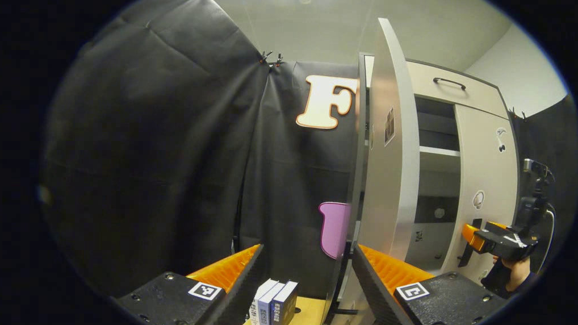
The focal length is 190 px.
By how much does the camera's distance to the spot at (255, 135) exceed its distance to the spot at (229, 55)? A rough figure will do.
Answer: 0.25 m
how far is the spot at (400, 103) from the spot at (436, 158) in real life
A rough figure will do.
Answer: 0.42 m
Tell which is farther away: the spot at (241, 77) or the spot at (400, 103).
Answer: the spot at (241, 77)
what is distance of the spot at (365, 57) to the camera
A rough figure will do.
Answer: 0.39 m
